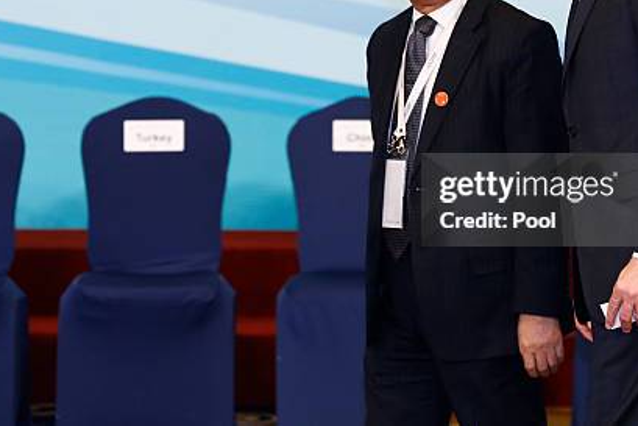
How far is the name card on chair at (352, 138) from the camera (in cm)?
784.0
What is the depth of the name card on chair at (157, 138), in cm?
789.1
